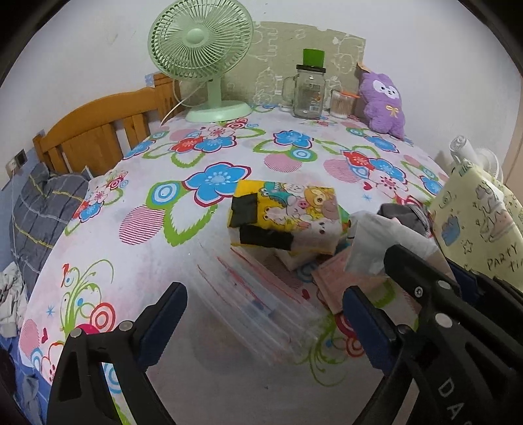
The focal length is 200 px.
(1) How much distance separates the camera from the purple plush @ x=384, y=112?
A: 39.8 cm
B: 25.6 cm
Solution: A
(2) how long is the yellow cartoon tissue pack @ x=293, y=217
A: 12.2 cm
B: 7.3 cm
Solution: B
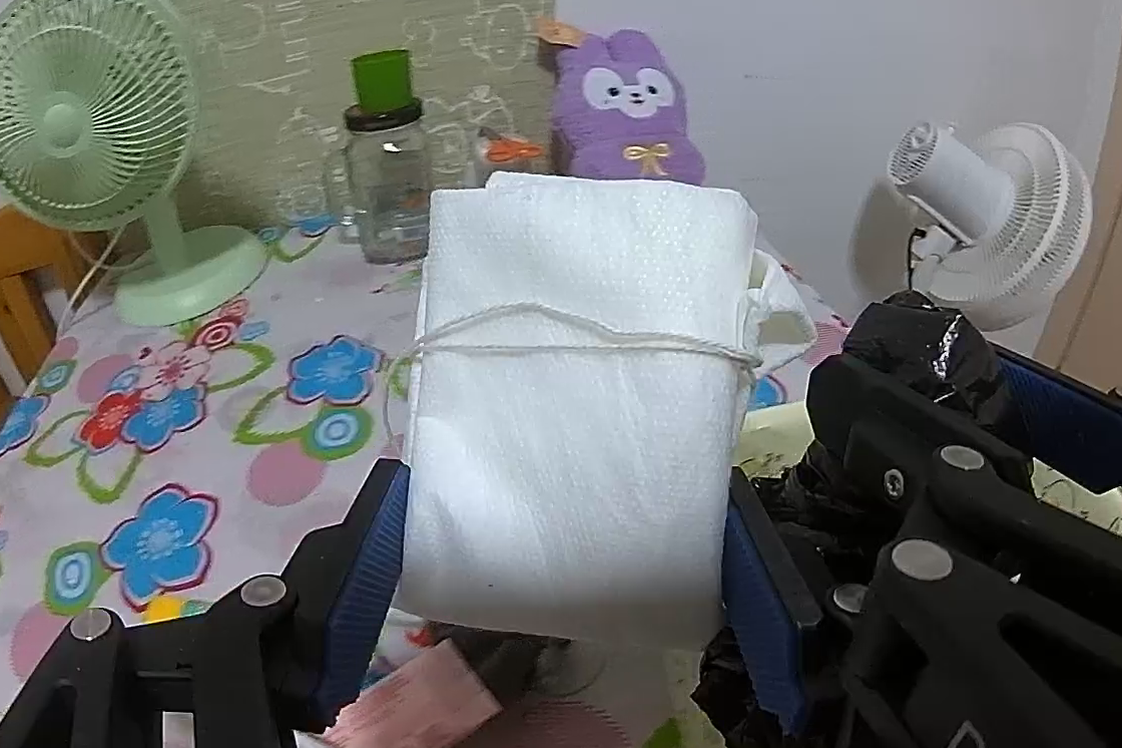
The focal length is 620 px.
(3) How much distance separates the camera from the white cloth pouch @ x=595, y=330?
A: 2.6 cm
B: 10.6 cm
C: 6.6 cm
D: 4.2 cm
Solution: B
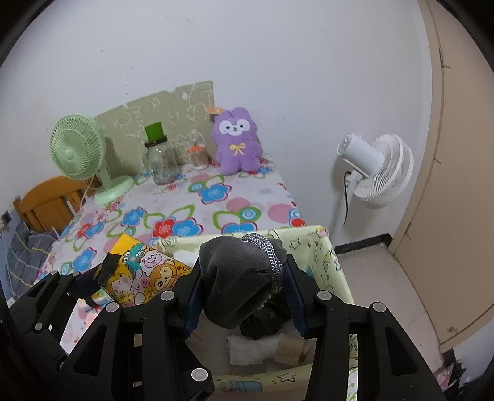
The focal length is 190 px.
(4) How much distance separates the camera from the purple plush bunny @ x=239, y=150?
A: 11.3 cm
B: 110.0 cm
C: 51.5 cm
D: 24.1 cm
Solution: C
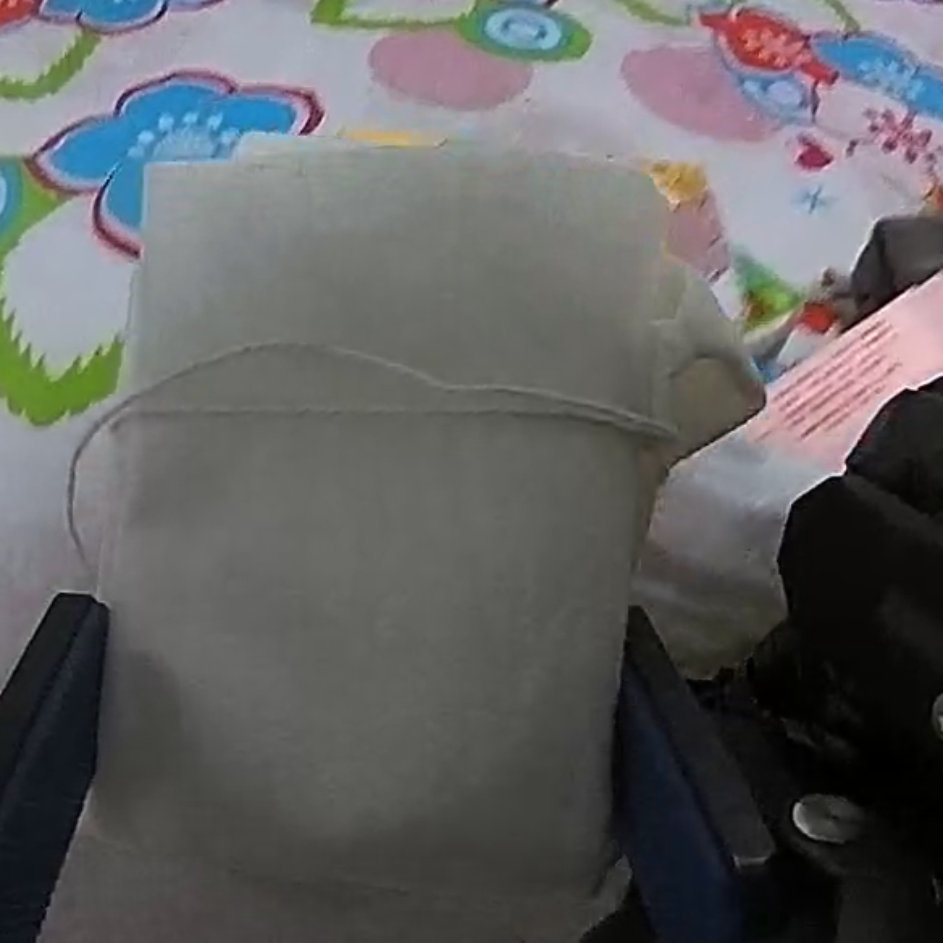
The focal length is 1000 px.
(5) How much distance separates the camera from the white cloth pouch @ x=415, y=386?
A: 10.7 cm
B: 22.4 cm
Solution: A
